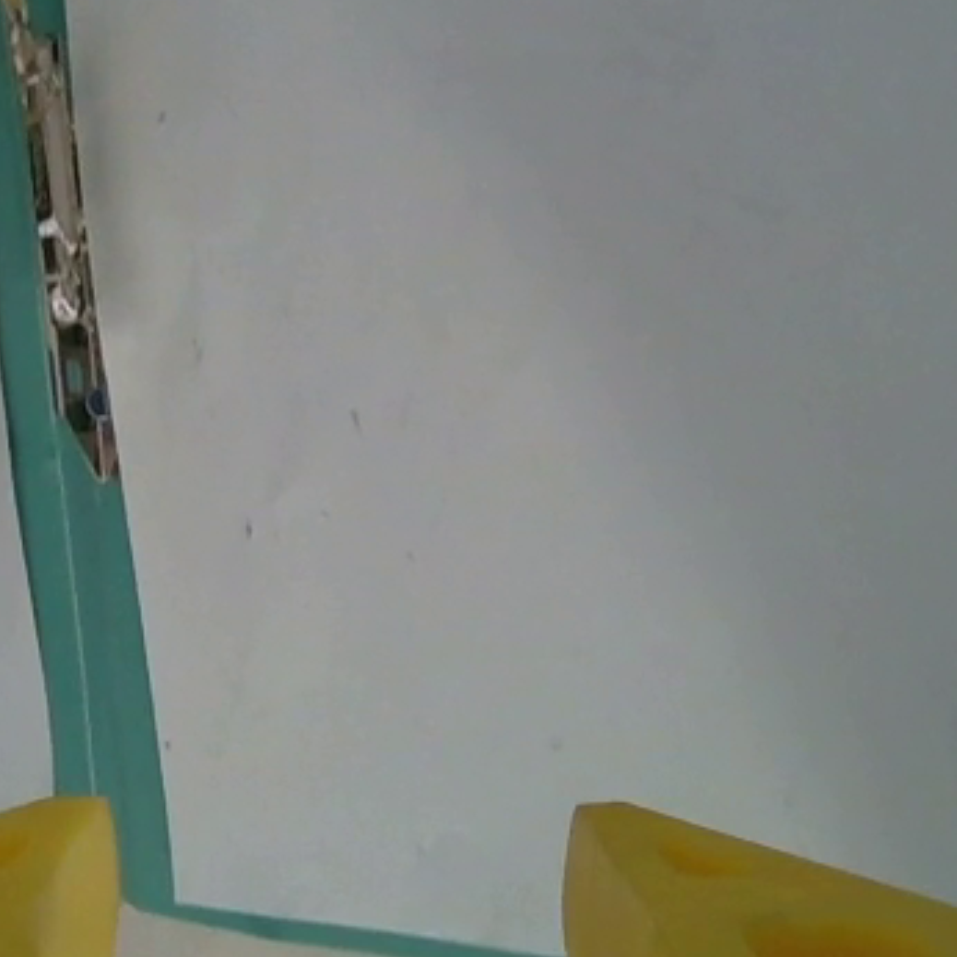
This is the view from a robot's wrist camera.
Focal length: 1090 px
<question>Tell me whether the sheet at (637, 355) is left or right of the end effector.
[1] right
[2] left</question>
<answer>[1]</answer>
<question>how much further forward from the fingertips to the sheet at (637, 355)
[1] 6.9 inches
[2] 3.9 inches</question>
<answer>[2]</answer>
